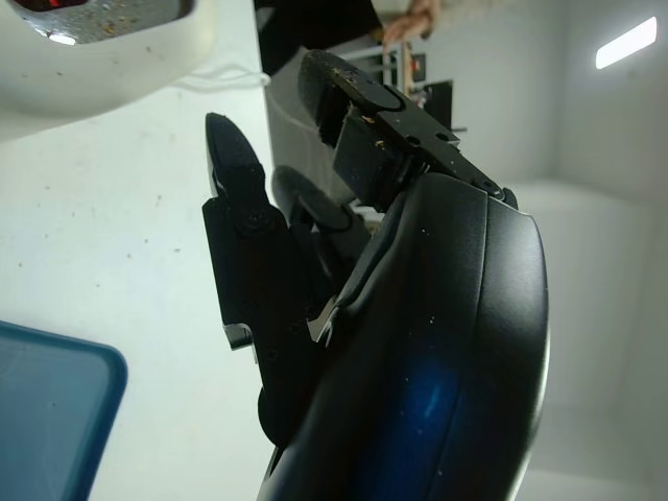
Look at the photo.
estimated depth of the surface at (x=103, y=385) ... 245 millimetres
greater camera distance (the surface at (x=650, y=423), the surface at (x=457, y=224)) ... the surface at (x=650, y=423)
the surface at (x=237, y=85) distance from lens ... 420 millimetres
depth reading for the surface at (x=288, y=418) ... 64 millimetres
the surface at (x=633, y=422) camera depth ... 2772 millimetres
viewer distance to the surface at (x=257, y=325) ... 70 millimetres
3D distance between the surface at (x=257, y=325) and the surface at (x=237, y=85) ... 432 millimetres
